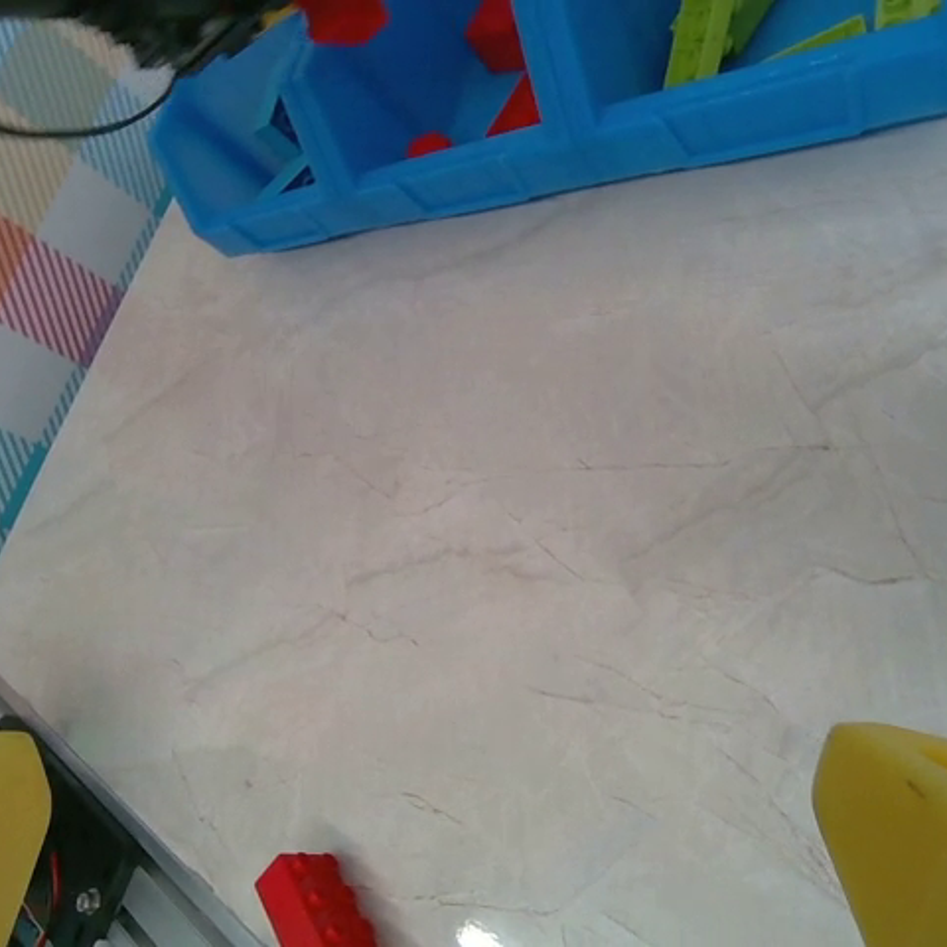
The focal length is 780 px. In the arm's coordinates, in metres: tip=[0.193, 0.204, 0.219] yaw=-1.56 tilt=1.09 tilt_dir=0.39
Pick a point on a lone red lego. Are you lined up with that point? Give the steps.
Lone red lego: pixel (308, 898)
Where the gripper would land if lowered straight down: (813, 853)
Gap right in the image: about -0.190 m
Gap up in the image: about -0.011 m
Image right, in the arm's axes = (cos(yaw), sin(yaw)) = (cos(-1.56), sin(-1.56)) = (0.011, -1.000)
Image up, in the arm's axes = (-sin(yaw), cos(yaw)) = (1.000, 0.011)
Move = gap right * image right + gap up * image up = -0.190 * (0.011, -1.000) + (-0.011) * (1.000, 0.011) = (-0.013, 0.190) m
Goal = tip + move = (0.193, 0.204) + (-0.013, 0.190) = (0.180, 0.394) m
Distance to move = sqrt((-0.013)^2 + 0.190^2) = 0.190 m
Lined up (within 0.02 m)? 0.190 >= 0.02, so no
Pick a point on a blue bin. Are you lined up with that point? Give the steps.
Blue bin: pixel (622, 127)
Where the gripper would land if lowered straight down: (813, 853)
Gap right in the image: about 0.003 m
Gap up in the image: about 0.281 m
Image right, in the arm's axes = (cos(yaw), sin(yaw)) = (cos(-1.56), sin(-1.56)) = (0.011, -1.000)
Image up, in the arm's axes = (-sin(yaw), cos(yaw)) = (1.000, 0.011)
Move = gap right * image right + gap up * image up = 0.003 * (0.011, -1.000) + 0.281 * (1.000, 0.011) = (0.281, 0.000) m
Goal = tip + move = (0.193, 0.204) + (0.281, 0.000) = (0.474, 0.204) m
Distance to move = sqrt(0.281^2 + 0.000^2) = 0.281 m
Lined up (within 0.02 m)? 0.281 >= 0.02, so no
